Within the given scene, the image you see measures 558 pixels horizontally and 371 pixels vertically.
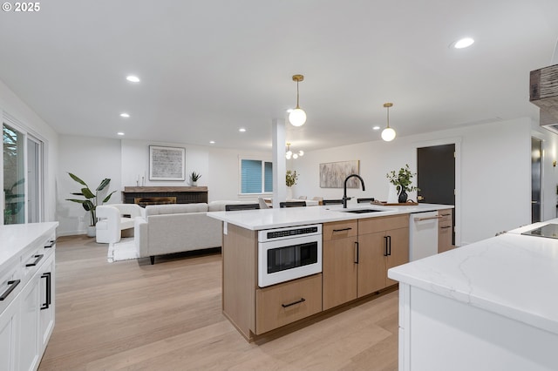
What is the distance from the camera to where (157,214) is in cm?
396

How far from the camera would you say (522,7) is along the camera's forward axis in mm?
1702

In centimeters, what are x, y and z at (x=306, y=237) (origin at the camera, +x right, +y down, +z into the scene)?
(22, 42, 210)

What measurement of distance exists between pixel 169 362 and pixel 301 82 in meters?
2.86

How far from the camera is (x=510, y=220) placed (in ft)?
14.9

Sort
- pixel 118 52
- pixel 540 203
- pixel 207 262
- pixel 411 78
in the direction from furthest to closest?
pixel 540 203, pixel 207 262, pixel 411 78, pixel 118 52

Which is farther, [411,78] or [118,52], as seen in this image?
[411,78]

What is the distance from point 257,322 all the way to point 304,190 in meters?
7.60

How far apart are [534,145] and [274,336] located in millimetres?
5707

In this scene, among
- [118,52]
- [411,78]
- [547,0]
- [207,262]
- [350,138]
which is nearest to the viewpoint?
[547,0]

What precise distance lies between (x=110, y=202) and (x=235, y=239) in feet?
19.8

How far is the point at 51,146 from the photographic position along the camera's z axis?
5.34 meters

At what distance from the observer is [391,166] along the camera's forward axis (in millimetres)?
6449

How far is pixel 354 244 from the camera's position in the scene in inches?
96.2

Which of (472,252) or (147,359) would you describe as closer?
(472,252)

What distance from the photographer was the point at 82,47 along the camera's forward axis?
2.22 meters

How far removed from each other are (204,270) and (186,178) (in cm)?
443

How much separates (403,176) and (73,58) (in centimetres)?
387

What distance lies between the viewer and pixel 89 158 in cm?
643

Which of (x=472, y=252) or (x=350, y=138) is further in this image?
(x=350, y=138)

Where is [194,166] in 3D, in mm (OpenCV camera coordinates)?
(-2470, -550, 7664)

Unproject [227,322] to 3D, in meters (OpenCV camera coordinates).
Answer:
(-0.45, 1.20, 2.28)

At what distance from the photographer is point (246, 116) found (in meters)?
4.46
